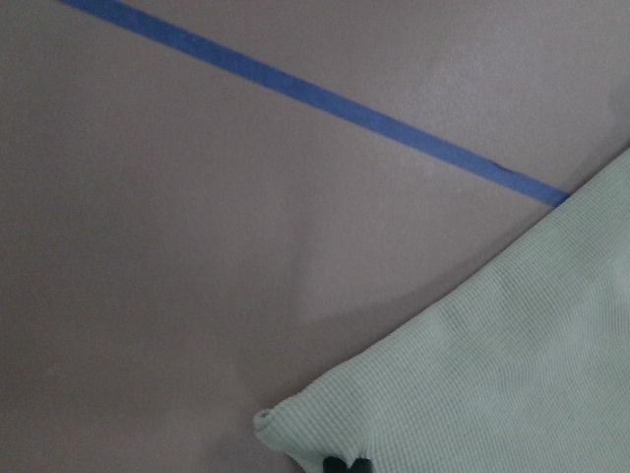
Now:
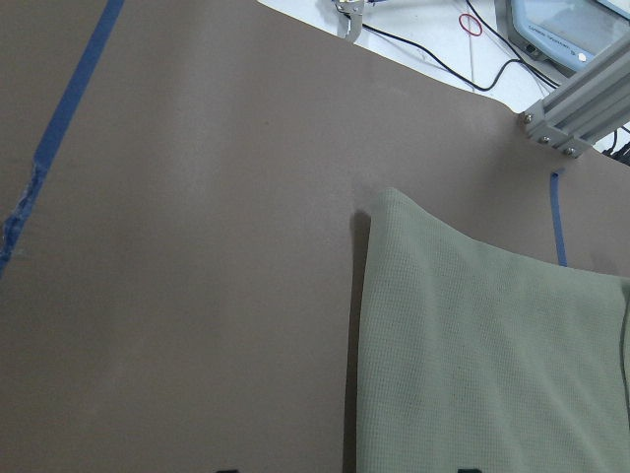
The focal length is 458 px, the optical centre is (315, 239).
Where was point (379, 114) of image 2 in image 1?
out of view
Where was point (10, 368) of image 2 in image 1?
out of view
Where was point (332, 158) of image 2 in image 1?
out of view
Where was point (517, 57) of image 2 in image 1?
out of view
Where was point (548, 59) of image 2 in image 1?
out of view
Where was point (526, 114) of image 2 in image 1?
out of view
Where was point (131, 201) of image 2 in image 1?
out of view
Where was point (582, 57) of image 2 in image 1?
out of view
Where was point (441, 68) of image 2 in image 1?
out of view
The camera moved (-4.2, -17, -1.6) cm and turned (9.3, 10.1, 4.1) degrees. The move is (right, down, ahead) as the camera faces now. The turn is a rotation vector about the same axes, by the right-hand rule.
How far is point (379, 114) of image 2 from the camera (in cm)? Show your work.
In image 1: out of view, so can't triangulate
Depth by eye ≈ 38.1 cm
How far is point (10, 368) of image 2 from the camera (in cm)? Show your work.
In image 1: out of view, so can't triangulate
Depth by eye ≈ 21.6 cm
